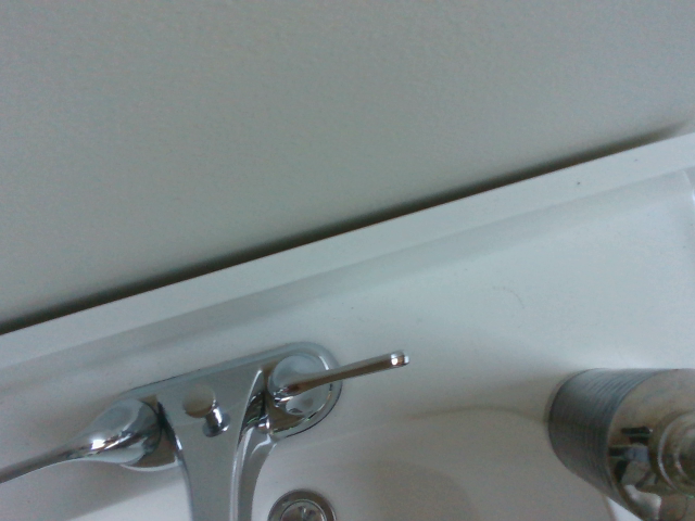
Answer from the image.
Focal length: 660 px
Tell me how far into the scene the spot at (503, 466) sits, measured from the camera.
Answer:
It's roughly 15.4 in from the lens.
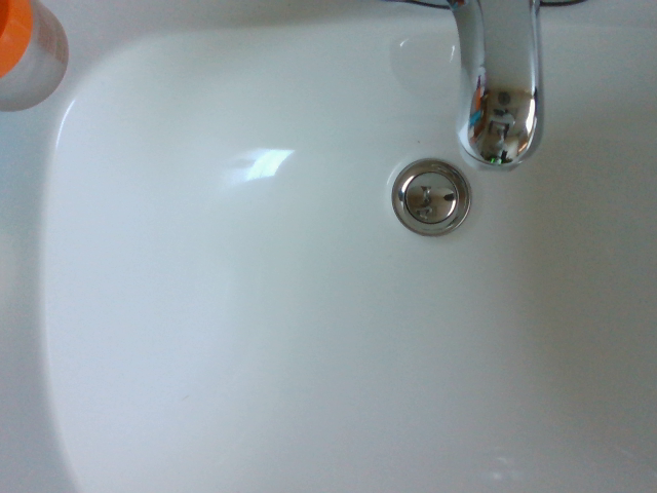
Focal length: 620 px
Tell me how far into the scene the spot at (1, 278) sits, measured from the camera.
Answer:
It's roughly 12.6 in from the lens.
